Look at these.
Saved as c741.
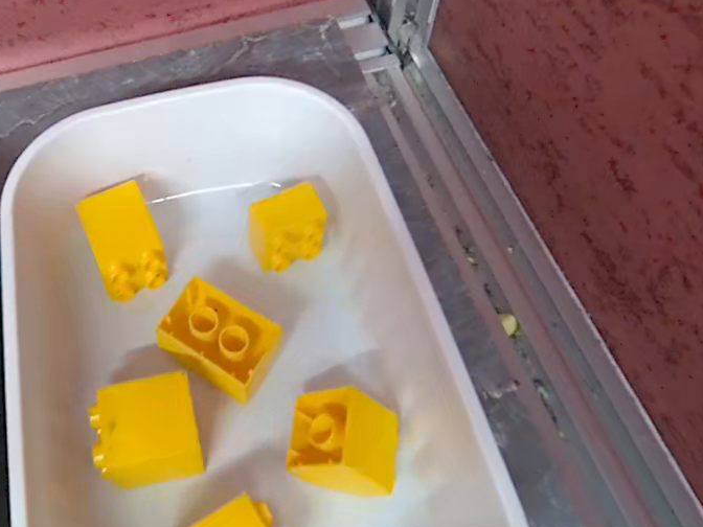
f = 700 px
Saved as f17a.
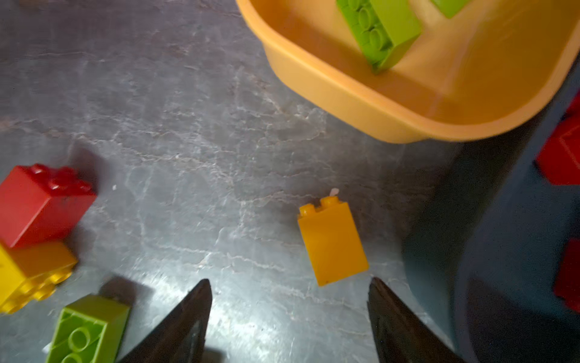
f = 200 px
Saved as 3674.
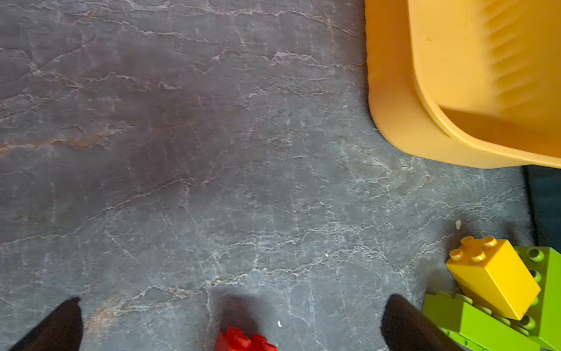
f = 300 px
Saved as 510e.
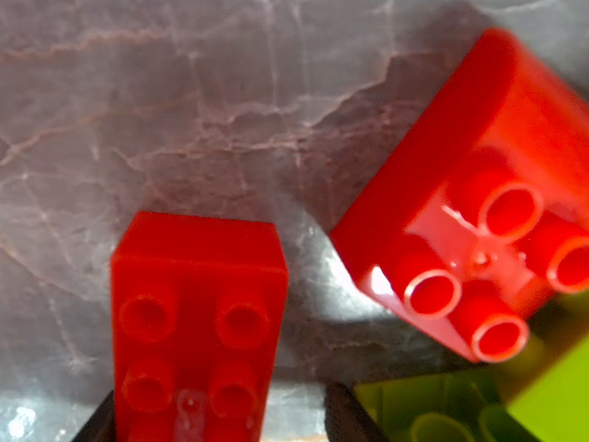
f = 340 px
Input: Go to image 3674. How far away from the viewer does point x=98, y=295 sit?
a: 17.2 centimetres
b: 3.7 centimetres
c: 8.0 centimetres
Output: a: 17.2 centimetres
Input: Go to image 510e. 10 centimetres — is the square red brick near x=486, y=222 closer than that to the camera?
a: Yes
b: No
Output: a: Yes
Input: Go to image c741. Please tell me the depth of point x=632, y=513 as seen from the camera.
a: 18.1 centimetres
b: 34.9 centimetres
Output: b: 34.9 centimetres
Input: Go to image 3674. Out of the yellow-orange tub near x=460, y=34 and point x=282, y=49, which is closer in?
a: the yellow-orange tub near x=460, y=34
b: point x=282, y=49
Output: b: point x=282, y=49
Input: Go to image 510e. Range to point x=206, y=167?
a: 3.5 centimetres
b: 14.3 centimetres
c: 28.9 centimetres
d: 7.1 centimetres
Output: d: 7.1 centimetres
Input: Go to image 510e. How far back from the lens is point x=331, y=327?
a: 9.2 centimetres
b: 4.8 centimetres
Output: a: 9.2 centimetres
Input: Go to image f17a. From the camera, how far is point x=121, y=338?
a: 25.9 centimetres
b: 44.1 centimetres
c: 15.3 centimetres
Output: c: 15.3 centimetres
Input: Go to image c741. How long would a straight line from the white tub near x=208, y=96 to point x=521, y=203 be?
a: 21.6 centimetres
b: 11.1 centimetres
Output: a: 21.6 centimetres
